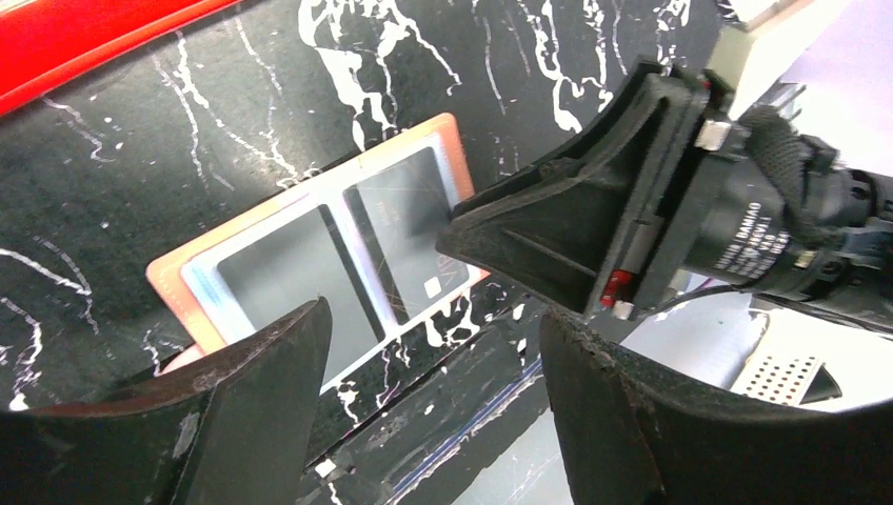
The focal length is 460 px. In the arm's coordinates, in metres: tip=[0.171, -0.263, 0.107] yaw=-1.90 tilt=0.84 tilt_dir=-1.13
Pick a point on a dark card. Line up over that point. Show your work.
Dark card: pixel (398, 202)
Spot straight below the gripper: (321, 250)
Gap right in the picture ≈ 0.044 m
Gap up in the picture ≈ 0.016 m
Picture right, in the arm's axes = (cos(yaw), sin(yaw)) = (cos(-1.90), sin(-1.90)) = (-0.323, -0.946)
Picture up, in the arm's axes = (-sin(yaw), cos(yaw)) = (0.946, -0.323)
Move = gap right × picture right + gap up × picture up = 0.044 × (-0.323, -0.946) + 0.016 × (0.946, -0.323) = (0.001, -0.047) m
New position = tip + move = (0.171, -0.263) + (0.001, -0.047) = (0.172, -0.310) m
Length of the move = √(0.001² + (-0.047)²) = 0.047 m
Already lined up (within 0.02 m)? 0.047 ≥ 0.02, so no
